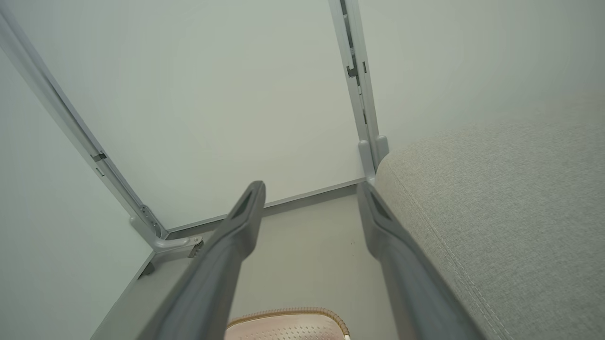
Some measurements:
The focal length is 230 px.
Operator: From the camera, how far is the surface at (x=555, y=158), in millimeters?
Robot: about 298 mm
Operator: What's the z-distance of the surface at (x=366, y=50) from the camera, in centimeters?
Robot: about 72.0 cm
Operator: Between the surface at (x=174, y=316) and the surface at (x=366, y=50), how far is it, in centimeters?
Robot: about 81.7 cm
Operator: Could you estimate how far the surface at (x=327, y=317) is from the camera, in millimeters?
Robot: about 436 mm
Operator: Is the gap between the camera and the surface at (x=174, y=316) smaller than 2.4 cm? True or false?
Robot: false
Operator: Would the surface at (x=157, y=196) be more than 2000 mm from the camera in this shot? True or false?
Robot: false
